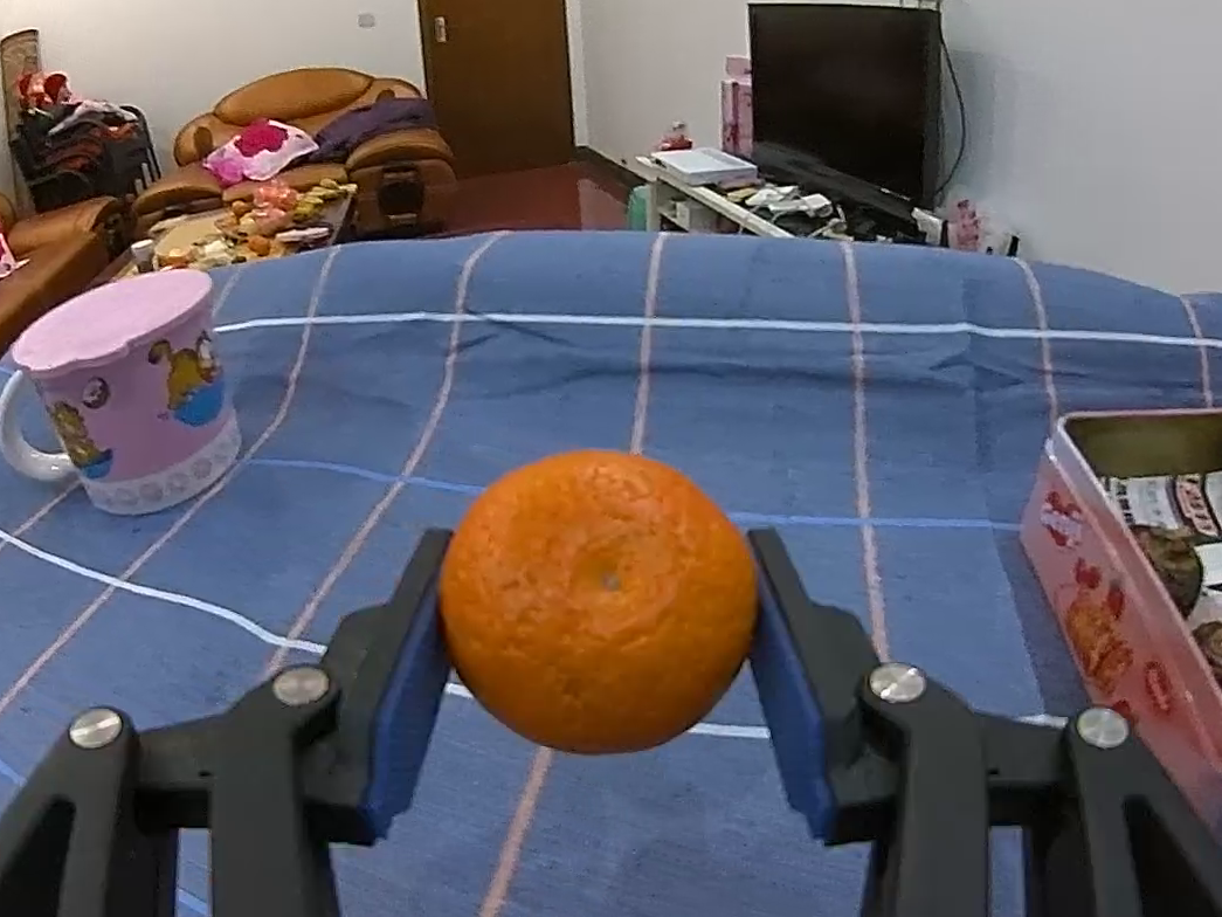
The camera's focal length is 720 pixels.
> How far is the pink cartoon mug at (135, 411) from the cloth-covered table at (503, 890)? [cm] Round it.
My estimate is 23 cm.
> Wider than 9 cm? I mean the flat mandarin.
no
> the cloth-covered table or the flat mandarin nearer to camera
Closer: the flat mandarin
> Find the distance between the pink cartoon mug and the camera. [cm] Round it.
Roughly 25 cm from the viewpoint.
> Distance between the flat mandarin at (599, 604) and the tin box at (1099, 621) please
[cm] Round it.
I get 17 cm.
